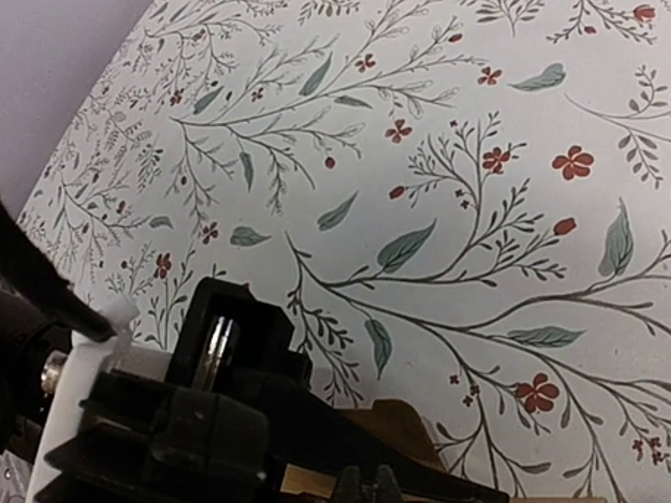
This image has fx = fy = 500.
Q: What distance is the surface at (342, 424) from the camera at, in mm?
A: 127
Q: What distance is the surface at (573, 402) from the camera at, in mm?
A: 160
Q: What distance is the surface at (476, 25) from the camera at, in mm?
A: 248
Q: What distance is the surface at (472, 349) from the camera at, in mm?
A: 190
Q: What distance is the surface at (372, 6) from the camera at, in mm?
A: 303
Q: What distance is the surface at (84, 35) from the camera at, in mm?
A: 552
